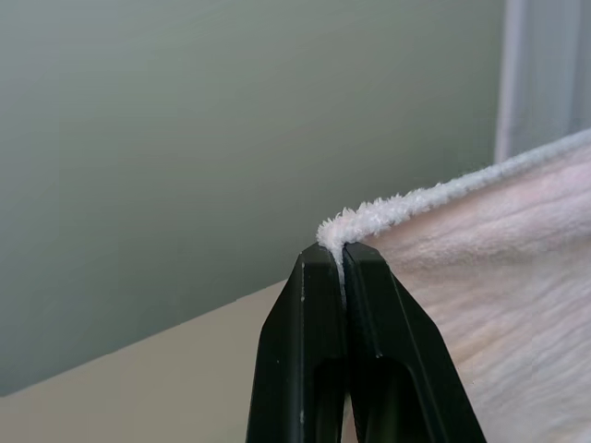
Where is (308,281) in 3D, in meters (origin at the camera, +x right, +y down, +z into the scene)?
(0.002, 0.012, 0.073)

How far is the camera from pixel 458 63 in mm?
800

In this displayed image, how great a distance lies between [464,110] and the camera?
0.836 m

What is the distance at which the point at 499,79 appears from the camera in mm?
851

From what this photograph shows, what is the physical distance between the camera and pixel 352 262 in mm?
77

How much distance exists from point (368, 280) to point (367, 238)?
23 mm

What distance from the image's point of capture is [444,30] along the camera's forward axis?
770mm

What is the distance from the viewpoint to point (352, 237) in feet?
0.299

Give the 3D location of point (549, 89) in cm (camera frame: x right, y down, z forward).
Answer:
(55.5, -29.6, 79.8)

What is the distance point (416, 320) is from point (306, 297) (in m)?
0.021

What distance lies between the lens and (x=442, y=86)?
2.622 ft

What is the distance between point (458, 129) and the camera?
0.843 meters

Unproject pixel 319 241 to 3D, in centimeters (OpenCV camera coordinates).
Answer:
(0.5, 0.5, 9.1)

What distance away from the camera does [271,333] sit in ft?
0.257
